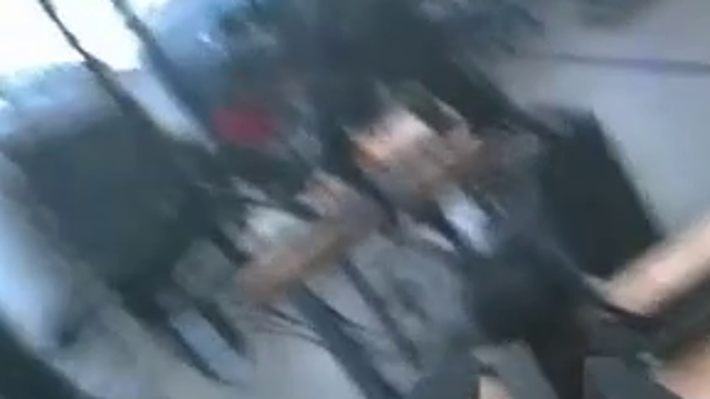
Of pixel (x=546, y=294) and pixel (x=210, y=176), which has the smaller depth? Pixel (x=546, y=294)
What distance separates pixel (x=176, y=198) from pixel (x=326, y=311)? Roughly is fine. 2 feet
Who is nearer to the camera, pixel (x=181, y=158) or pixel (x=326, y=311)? Pixel (x=326, y=311)
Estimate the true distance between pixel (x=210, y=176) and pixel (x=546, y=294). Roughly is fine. 6 feet
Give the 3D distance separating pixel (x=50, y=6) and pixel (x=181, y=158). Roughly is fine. 2 feet
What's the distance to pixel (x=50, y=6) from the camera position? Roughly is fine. 9 feet
